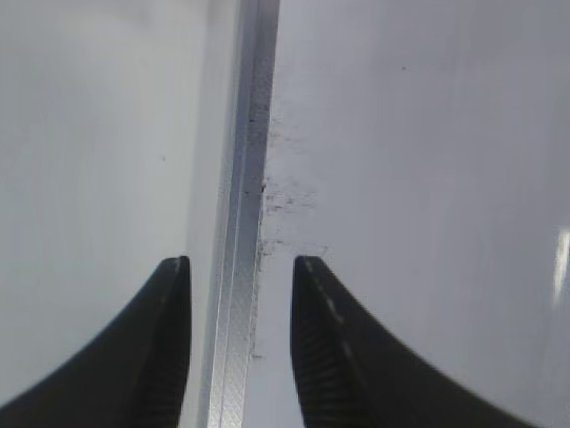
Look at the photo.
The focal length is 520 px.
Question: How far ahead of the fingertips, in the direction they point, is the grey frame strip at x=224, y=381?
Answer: 3.4 in

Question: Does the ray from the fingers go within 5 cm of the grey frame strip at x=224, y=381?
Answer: no

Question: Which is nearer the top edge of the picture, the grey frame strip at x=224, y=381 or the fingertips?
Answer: the fingertips

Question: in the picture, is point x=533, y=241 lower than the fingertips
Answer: no

